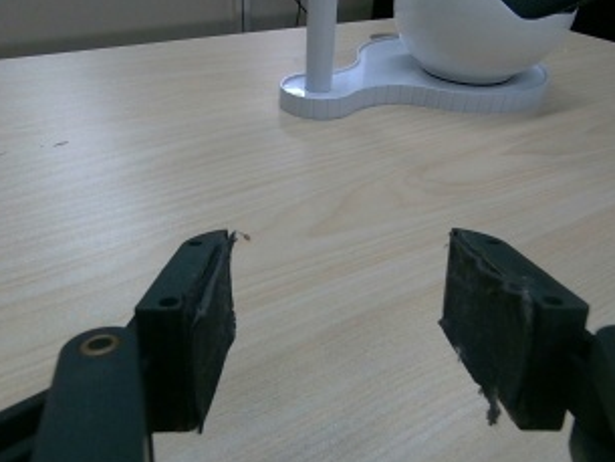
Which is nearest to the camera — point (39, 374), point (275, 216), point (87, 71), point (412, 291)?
point (39, 374)

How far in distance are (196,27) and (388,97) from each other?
1.488 m

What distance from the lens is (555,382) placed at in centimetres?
7.3

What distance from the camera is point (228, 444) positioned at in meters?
0.131

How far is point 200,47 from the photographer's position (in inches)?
17.54

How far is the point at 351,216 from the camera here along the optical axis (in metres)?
0.225

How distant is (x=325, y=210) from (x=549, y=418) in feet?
0.532

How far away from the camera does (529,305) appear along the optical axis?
0.072m

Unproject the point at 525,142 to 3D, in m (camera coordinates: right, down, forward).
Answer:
(0.150, -0.061, 0.302)

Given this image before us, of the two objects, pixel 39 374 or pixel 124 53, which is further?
pixel 124 53

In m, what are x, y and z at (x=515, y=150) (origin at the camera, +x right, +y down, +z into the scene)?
(0.139, -0.054, 0.292)

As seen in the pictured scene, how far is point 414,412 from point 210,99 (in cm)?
27.6

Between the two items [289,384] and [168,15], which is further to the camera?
[168,15]

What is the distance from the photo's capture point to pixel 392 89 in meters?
0.339

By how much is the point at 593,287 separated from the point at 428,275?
7.3cm

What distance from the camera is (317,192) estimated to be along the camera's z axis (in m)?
0.241

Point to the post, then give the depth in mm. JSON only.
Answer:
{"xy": [321, 39], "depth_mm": 304}

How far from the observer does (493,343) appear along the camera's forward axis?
0.269 ft
